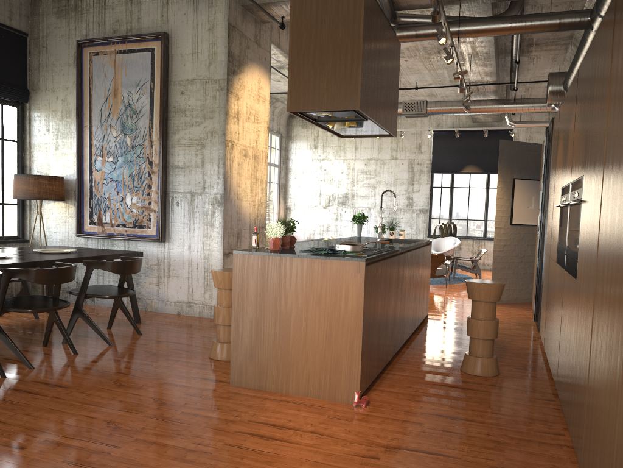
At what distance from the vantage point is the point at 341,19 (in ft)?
14.9

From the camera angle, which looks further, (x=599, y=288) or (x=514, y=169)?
(x=514, y=169)

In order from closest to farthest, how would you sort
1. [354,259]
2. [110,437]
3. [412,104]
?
[110,437] → [354,259] → [412,104]

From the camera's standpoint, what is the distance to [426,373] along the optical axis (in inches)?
222

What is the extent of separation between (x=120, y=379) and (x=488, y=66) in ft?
30.2

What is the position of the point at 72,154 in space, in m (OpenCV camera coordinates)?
(-3.91, -1.58, 8.80)

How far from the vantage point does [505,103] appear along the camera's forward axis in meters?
12.9

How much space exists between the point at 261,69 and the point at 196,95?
1.40m

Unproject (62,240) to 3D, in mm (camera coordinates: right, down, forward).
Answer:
(-4141, -183, 8963)

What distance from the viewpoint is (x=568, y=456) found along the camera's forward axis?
12.3 feet

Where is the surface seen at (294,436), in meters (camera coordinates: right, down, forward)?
(-0.12, 1.35, 3.93)

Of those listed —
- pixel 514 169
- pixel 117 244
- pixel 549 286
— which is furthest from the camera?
pixel 514 169

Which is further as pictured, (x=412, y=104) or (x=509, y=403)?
(x=412, y=104)

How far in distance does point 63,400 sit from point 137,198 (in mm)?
4406

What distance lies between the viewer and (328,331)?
4.67m

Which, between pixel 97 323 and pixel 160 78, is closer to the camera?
pixel 97 323

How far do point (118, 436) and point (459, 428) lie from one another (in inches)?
100

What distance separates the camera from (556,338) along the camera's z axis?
5.29 m

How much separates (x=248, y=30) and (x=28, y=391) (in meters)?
6.06

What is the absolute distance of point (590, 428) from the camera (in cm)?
314

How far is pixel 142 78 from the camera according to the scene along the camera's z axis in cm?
819

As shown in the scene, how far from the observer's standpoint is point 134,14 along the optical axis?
27.1 feet

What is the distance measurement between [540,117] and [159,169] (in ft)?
42.5
